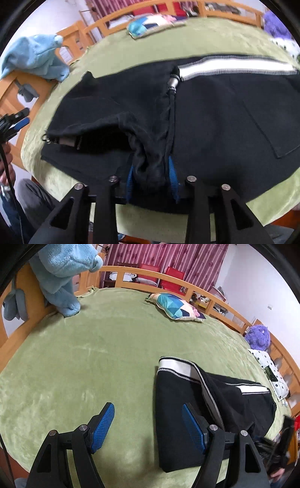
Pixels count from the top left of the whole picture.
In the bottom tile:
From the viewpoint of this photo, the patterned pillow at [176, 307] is 57 cm away.
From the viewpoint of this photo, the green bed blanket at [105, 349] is 30 cm away.
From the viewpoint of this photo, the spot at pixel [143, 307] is 62 cm away.
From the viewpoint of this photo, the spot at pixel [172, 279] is 75 cm away.
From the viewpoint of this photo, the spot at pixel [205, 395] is 22 cm away.
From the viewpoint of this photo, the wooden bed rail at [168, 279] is 75 cm away.
